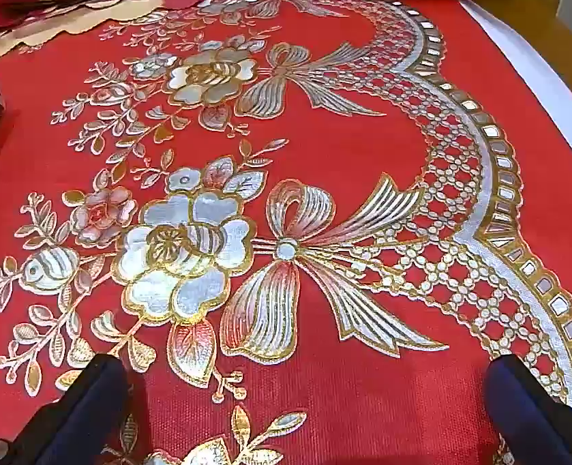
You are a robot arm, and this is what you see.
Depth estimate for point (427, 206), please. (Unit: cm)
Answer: 14.7 cm
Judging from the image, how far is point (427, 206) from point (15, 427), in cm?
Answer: 16.1 cm
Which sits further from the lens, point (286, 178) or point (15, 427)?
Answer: Point (286, 178)
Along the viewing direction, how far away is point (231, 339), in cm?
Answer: 12.1 cm
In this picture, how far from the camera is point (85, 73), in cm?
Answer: 21.9 cm
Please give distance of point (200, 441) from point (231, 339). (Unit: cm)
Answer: 3.2 cm
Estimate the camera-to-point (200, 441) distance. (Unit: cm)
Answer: 10.3 cm
